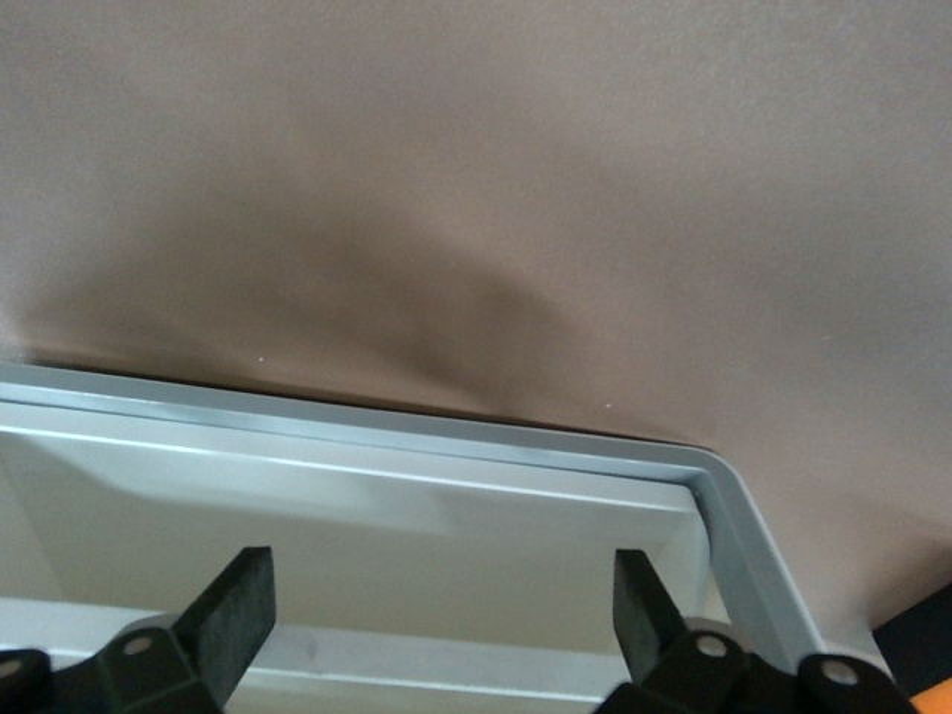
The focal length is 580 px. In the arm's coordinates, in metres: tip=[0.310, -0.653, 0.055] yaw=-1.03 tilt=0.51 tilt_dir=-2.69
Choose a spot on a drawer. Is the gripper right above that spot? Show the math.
Drawer: pixel (372, 505)
Spot straight below the gripper: (444, 581)
Gap right in the picture ≈ -0.031 m
Gap up in the picture ≈ -0.012 m (as if seen from straight overhead; perspective puts the point's pixel above the landing spot)
Picture right, in the arm's axes = (cos(yaw), sin(yaw)) = (cos(-1.03), sin(-1.03)) = (0.515, -0.857)
Picture up, in the arm's axes = (-sin(yaw), cos(yaw)) = (0.857, 0.515)
Move = gap right · picture right + gap up · picture up = -0.031 · (0.515, -0.857) + (-0.012) · (0.857, 0.515) = (-0.026, 0.020) m
New position = tip + move = (0.310, -0.653) + (-0.026, 0.020) = (0.284, -0.633) m
Length of the move = √((-0.026)² + 0.020²) = 0.033 m
Lined up (within 0.02 m)? 0.033 ≥ 0.02, so no
